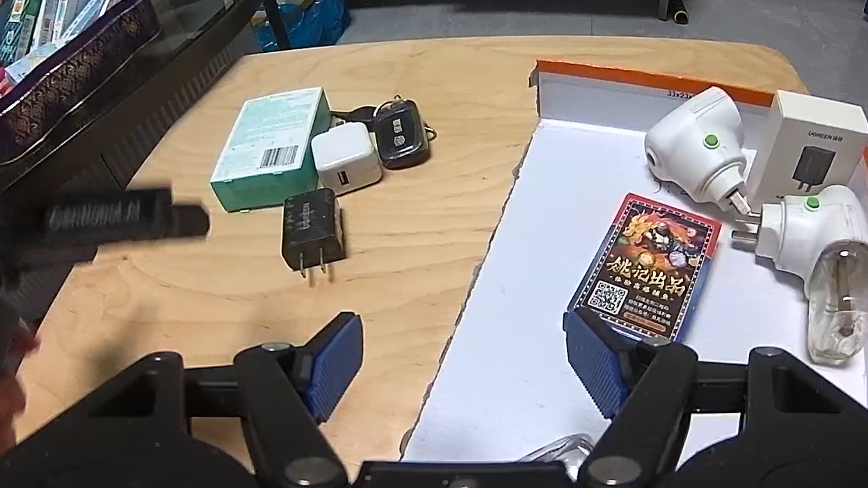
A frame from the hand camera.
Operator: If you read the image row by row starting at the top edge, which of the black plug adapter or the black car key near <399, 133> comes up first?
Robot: the black car key
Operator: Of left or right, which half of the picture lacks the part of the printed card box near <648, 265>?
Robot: left
